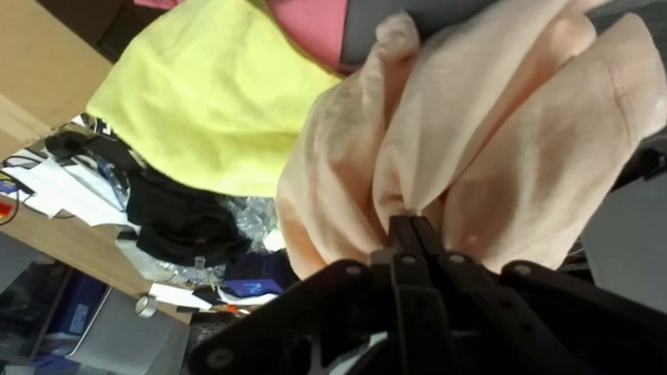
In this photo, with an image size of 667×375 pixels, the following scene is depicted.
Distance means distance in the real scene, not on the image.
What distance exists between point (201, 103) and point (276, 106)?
0.184 ft

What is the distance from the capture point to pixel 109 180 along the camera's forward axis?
976 millimetres

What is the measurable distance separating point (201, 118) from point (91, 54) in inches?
7.42

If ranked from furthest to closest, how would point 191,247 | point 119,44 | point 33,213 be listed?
point 33,213 > point 191,247 > point 119,44

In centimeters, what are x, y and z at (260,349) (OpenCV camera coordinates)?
(-1.6, 3.6, 8.8)

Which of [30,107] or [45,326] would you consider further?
[45,326]

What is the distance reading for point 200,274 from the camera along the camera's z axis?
1295mm

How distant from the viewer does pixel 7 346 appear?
2.810m

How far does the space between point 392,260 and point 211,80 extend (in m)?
0.214

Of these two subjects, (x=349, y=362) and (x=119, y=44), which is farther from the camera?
(x=119, y=44)

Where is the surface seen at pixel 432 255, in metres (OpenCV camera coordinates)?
(0.033, 0.023, 0.134)

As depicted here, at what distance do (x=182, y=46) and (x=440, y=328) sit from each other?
254mm

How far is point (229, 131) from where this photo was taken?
0.322 metres

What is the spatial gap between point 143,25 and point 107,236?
1089 mm

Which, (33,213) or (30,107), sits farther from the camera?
(33,213)

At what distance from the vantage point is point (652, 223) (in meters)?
1.562

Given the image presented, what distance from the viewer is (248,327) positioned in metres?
0.095

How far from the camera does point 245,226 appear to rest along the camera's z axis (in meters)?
1.007

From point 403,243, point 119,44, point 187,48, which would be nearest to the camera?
point 403,243

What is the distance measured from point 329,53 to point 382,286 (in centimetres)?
20.5

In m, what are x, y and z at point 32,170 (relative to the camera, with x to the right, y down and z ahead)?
(-0.746, -0.042, 0.999)

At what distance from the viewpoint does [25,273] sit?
303.5 centimetres

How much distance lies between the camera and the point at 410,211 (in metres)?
0.167
